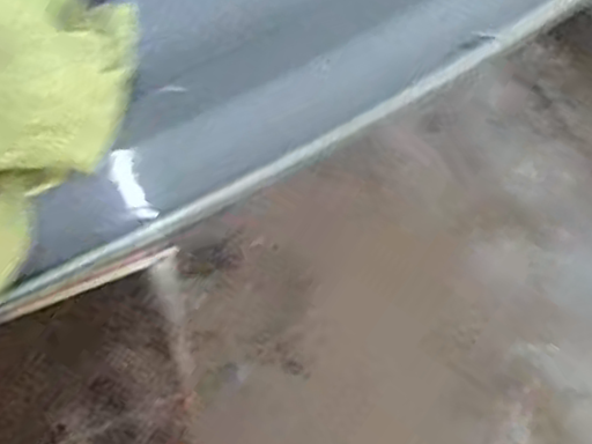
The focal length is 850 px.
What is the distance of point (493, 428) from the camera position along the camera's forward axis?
1.650m

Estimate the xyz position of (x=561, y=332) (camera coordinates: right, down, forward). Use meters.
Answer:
(0.545, 0.224, 1.764)

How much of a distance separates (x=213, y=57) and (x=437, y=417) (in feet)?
4.540

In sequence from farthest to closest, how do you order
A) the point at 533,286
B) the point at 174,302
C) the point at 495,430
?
the point at 533,286
the point at 495,430
the point at 174,302

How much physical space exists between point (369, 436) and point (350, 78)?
1390 millimetres

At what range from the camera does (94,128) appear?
0.319 meters

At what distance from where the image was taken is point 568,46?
176.6 cm

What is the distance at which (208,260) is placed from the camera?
167.5 cm

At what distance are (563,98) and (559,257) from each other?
34.5 centimetres

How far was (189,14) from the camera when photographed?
39.2 cm

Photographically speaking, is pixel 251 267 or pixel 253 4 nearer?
pixel 253 4

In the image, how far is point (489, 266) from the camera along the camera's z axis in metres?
1.814

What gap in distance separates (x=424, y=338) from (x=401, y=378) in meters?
0.090

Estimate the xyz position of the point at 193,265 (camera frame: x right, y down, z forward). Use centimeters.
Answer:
(-20.1, 8.3, 167.0)

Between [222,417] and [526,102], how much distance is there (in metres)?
0.938

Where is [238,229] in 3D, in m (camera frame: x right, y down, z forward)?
(-0.113, 0.014, 1.682)

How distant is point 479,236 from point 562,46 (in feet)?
1.449

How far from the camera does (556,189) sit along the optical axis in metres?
1.826

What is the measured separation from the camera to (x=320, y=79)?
1.177ft

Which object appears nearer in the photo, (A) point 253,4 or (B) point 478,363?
(A) point 253,4

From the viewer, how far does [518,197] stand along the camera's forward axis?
6.058 ft

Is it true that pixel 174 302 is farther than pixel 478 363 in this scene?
No

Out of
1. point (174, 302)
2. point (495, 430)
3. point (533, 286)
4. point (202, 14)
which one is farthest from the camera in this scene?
point (533, 286)
